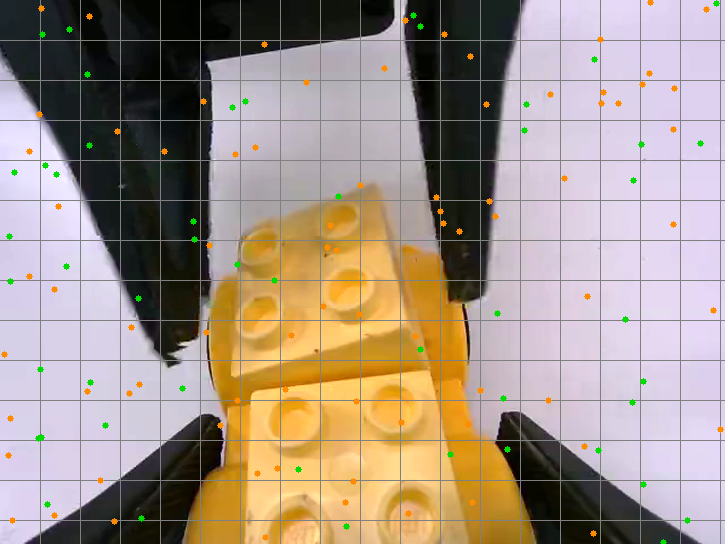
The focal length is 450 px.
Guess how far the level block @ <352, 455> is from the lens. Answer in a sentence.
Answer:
Its depth is about 6.8 centimetres.
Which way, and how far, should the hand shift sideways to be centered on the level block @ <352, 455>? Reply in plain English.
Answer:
0.2 centimetres to the left to line up with the level block @ <352, 455>.
